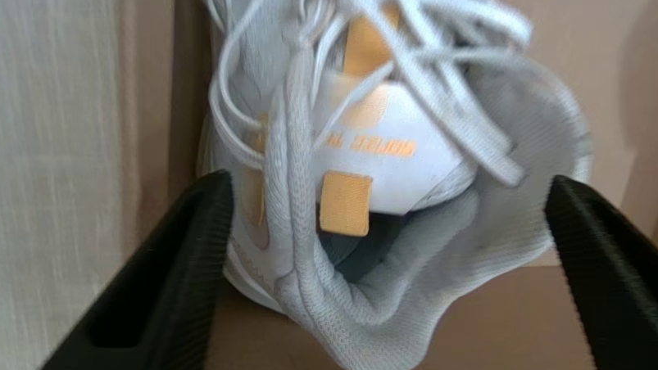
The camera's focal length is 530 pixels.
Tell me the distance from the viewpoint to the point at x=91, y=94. Roughly 0.229 m
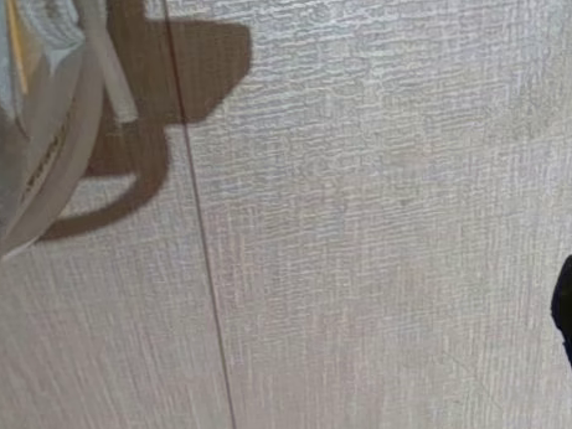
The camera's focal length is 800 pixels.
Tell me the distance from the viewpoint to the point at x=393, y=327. Roughly 0.283 m
